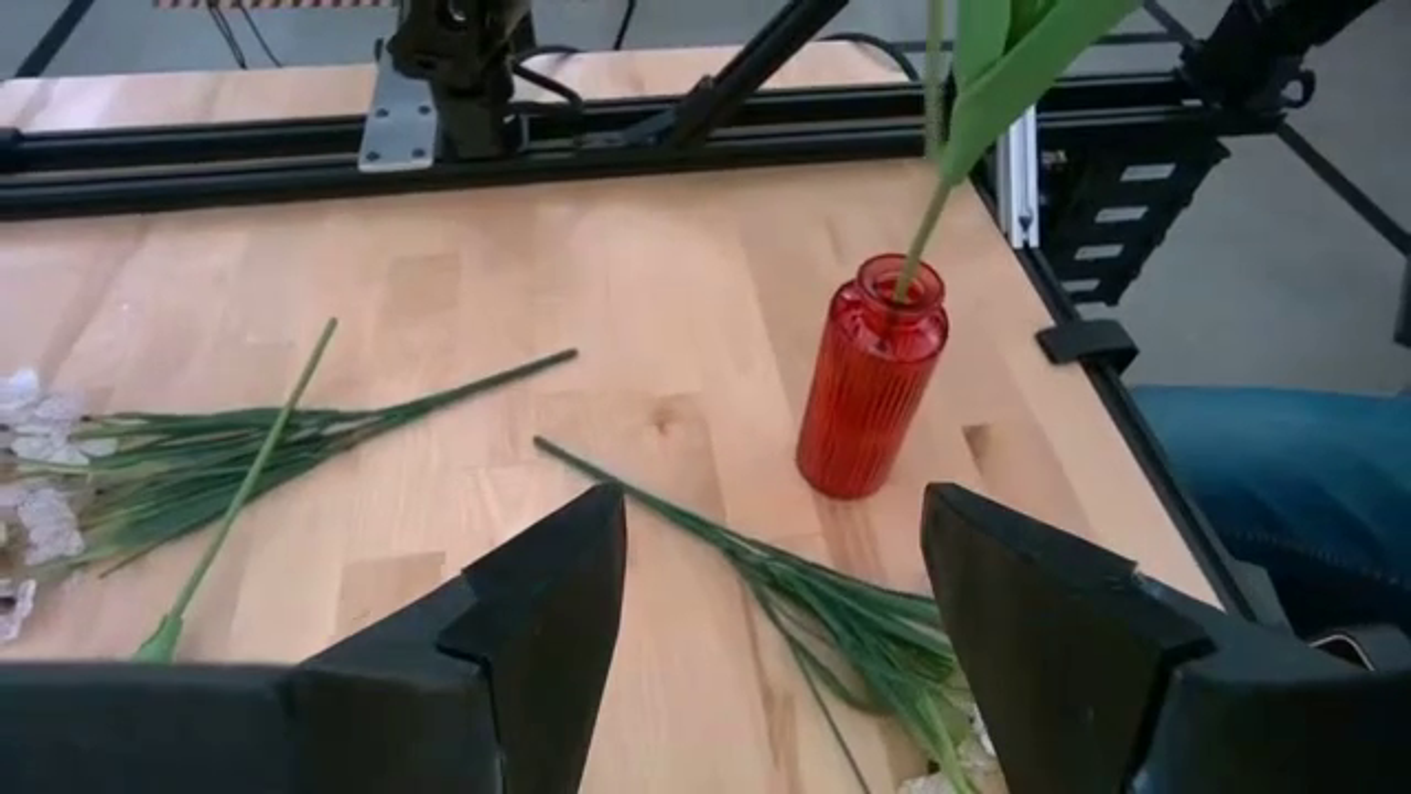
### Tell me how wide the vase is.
roughly 48 mm

